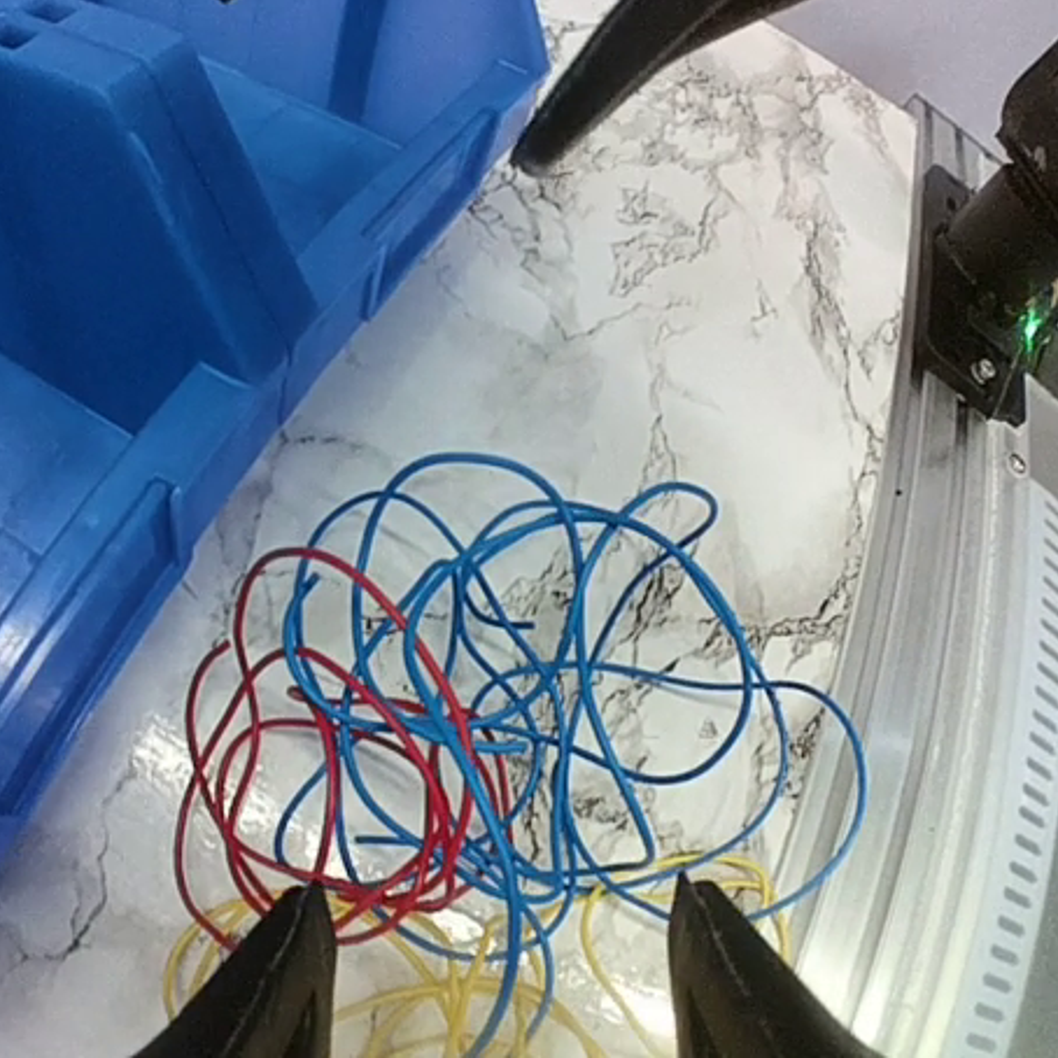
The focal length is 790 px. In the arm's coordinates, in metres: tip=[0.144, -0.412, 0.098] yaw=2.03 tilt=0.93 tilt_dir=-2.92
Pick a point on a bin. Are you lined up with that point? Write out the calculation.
Bin: at (17, 404)
Going straight down, the gripper lands at: (399, 907)
Error right in the picture: about -0.112 m
Error up in the picture: about 0.120 m
Picture right, in the arm's axes = (cos(yaw), sin(yaw)) = (cos(2.03), sin(2.03)) = (-0.443, 0.896)
Picture up, in the arm's axes = (-sin(yaw), cos(yaw)) = (-0.896, -0.443)
Move = error right * picture right + error up * picture up = -0.112 * (-0.443, 0.896) + 0.120 * (-0.896, -0.443) = (-0.058, -0.154) m
Goal = tip + move = (0.144, -0.412) + (-0.058, -0.154) = (0.086, -0.566) m
Length of the move = sqrt((-0.058)^2 + (-0.154)^2) = 0.165 m
Lined up (within 0.02 m)? 0.165 >= 0.02, so no
